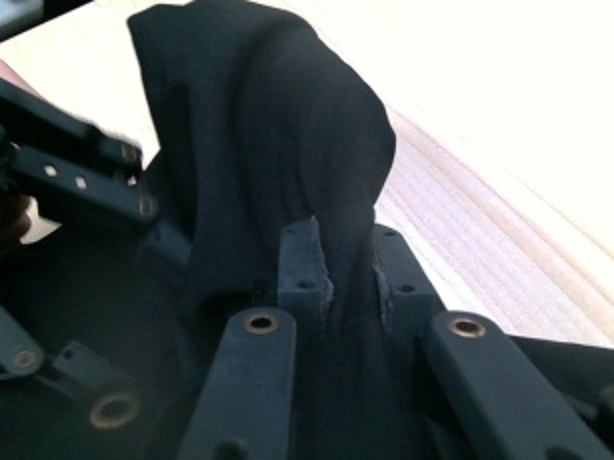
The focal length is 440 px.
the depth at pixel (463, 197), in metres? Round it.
0.21 m
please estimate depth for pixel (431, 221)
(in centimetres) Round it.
20 cm
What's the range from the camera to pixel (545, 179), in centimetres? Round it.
21 cm
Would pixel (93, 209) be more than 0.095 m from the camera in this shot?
Yes
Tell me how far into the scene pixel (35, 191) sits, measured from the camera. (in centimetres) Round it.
14 cm
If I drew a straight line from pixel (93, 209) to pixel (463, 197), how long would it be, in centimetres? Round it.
16 cm
